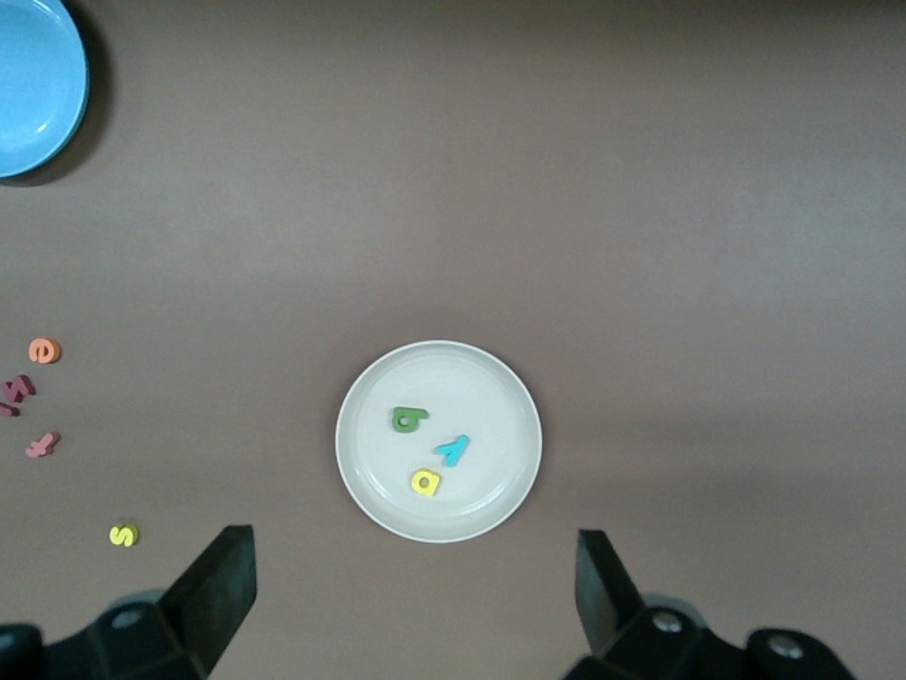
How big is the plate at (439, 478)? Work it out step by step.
Actual span ≈ 19.8 cm
Edges: (336, 441), (541, 441)
Apparent span = 541 - 336 = 205 px
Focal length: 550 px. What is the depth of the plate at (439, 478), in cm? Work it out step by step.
Depth = focal length * actual span / apparent span = 550 * 19.8 / 205 = 53.1 cm
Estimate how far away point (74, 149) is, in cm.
53.7
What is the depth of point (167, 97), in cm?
53.0
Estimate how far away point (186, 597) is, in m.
0.114
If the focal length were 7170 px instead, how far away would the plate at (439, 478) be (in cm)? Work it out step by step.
Depth = focal length * actual span / apparent span = 7170 * 19.8 / 205 = 692.5 cm
